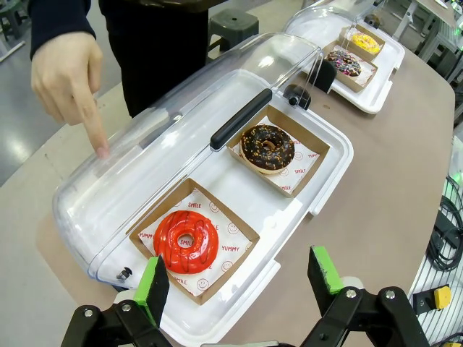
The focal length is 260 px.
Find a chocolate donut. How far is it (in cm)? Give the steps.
Position in the image: (265, 146)
Endpoints: (246, 131), (287, 164)
Apparent size = √((287 - 246)² + (164 - 131)²) = 53 px
Physical size ≈ 9.1 cm
Distance from the camera = focal length · physical size / apparent size = 260 · 9.1 / 53 = 44.6 cm
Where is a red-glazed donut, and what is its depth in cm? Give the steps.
Position in the image: (193, 259)
Endpoints: (153, 242), (218, 242)
Apparent size = 218 - 153 = 65 px
Physical size ≈ 9.1 cm
Distance from the camera = focal length · physical size / apparent size = 260 · 9.1 / 65 = 36.4 cm
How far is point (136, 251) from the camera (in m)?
0.363
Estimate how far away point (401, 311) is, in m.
0.073
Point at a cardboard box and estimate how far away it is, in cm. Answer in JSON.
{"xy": [277, 117], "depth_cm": 48.3}
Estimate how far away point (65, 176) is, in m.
1.326
